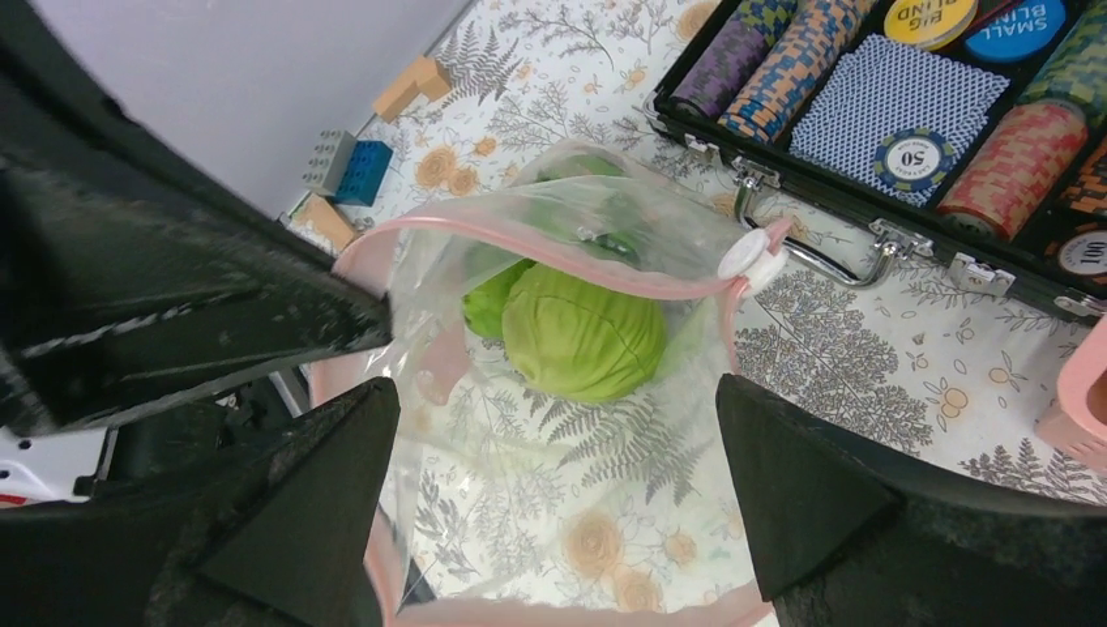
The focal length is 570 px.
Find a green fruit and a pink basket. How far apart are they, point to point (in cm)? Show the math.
Green fruit: at (582, 329), depth ≈ 31.6 cm
Pink basket: at (1071, 427), depth ≈ 24.2 cm
Offset in the image plane ≈ 21.2 cm
Depth offset = 31.6 - 24.2 = 7.4 cm
Distance = sqrt(offset in the image plane^2 + depth offset^2) = sqrt(21.2^2 + 7.4^2) = 22.5 cm
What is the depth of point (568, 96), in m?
0.495
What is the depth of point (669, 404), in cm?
37.3
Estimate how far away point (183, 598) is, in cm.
6.7
